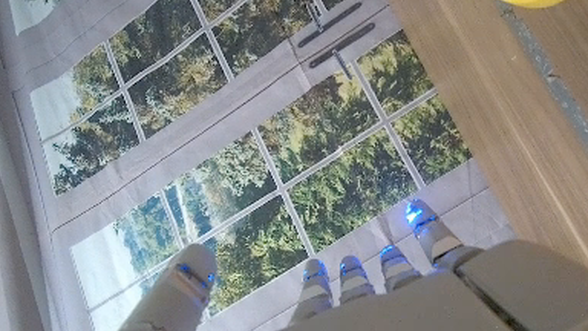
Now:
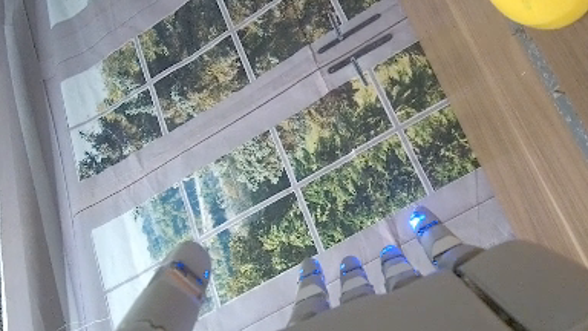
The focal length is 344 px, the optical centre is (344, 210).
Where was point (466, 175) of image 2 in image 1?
[458, 167]
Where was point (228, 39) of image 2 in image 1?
[203, 37]
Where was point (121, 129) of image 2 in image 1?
[96, 139]
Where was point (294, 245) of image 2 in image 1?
[284, 250]
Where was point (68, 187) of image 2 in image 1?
[44, 203]
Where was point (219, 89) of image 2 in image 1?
[197, 91]
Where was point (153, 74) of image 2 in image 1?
[127, 78]
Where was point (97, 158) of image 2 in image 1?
[73, 171]
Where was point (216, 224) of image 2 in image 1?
[201, 233]
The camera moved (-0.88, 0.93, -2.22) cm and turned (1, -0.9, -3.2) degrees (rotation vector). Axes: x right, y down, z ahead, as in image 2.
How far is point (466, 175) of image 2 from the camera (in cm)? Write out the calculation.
Same point in image 1: (458, 167)
Lens distortion: small
Without the rotation = (458, 167) rotated by (-1, 0.9, 3.2) degrees = (466, 179)
Parallax in y = 179 - 175 = 4 px, too small to triangulate
Depth ≈ 54.2 cm
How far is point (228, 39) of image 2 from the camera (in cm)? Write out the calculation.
Same point in image 1: (203, 37)
Lens distortion: small, but non-square pixels can throw off triangulation
Depth ≈ 67.3 cm
